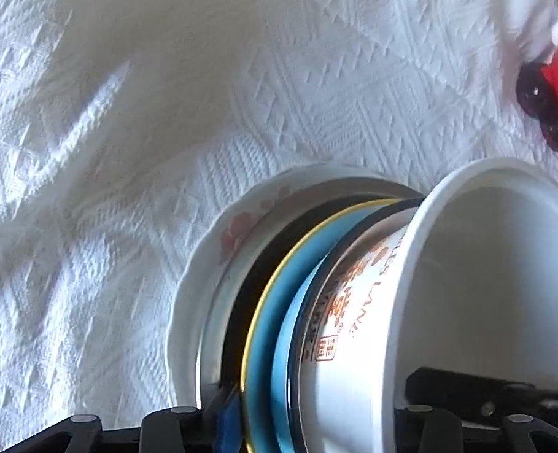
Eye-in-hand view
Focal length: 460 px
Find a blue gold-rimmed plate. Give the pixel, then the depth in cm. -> column 266, row 340, 12 cm
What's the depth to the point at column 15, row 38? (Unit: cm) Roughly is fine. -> 17 cm
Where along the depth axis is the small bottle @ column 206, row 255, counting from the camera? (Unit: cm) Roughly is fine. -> I can't tell, because I don't see any small bottle.
